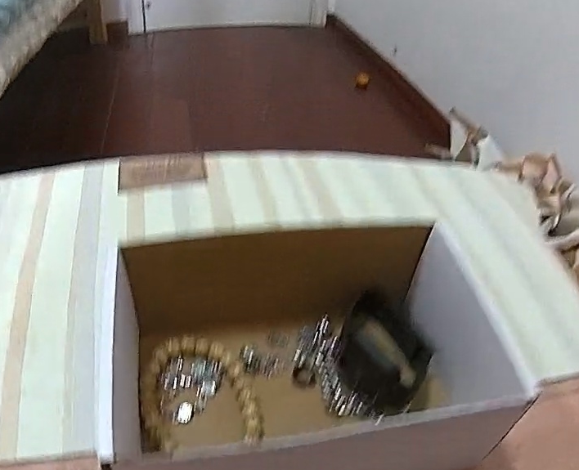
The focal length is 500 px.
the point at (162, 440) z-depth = 0.225 meters
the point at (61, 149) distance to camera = 1.327 meters
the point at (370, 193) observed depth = 0.418 meters
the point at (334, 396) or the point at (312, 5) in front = the point at (334, 396)
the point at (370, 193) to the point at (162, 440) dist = 0.269 meters
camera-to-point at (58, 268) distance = 0.324 meters
